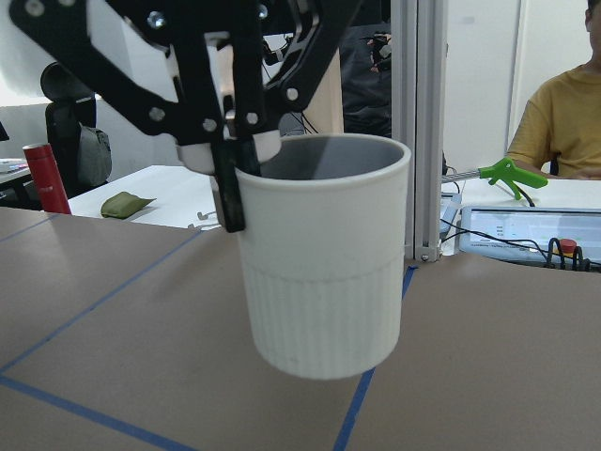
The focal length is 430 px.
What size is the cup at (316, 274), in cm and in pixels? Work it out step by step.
Real span ≈ 11.5 cm
Edges: (310, 378), (325, 135)
Span in pixels = √((325 − 310)² + (378 − 135)²) = 243 px
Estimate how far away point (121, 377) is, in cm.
46.6
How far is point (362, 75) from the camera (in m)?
1.545
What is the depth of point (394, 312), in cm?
19.5
